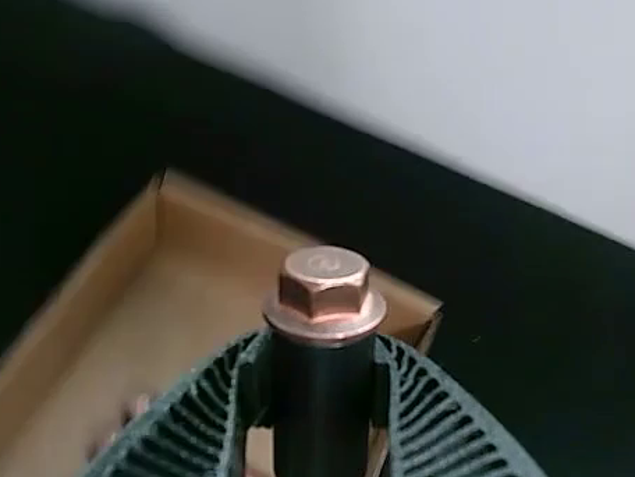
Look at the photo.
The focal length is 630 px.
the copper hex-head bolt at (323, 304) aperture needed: 2.1cm
